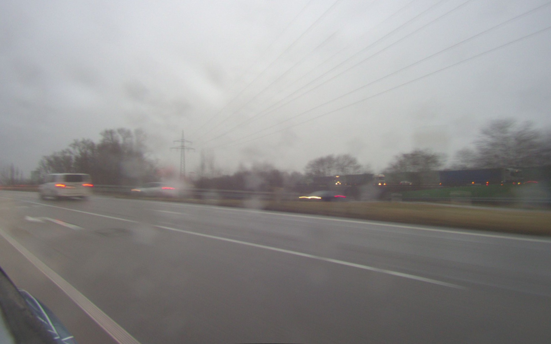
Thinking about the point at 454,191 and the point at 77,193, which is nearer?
the point at 77,193

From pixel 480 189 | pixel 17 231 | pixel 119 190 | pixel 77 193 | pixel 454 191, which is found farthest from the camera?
pixel 119 190

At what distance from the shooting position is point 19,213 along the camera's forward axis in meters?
13.2

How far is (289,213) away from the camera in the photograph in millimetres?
11467

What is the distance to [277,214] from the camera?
11378 mm

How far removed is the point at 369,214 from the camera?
10085 mm

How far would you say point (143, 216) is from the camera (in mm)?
11245

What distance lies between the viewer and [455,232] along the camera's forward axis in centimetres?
728

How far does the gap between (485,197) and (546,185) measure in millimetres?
7065

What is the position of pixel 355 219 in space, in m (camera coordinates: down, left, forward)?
(1.59, -2.87, 9.69)

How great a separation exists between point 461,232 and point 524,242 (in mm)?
1354

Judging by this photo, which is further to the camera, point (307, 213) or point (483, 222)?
point (307, 213)

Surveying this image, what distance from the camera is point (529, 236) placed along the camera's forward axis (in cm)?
680

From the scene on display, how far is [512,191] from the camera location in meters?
28.4

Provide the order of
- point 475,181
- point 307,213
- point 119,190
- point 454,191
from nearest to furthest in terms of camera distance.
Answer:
point 307,213, point 454,191, point 119,190, point 475,181

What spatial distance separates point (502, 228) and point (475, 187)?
83.3 ft

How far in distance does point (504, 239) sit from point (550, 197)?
62.0 ft

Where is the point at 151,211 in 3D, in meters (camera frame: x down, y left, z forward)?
(1.80, 5.48, 13.10)

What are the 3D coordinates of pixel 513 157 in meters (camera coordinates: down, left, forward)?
(-1.40, -25.88, 30.55)

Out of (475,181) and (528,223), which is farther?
(475,181)

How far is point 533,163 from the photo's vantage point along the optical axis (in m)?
24.2

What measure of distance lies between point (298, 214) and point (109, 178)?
46.3 metres

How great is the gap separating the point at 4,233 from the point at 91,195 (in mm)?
11996
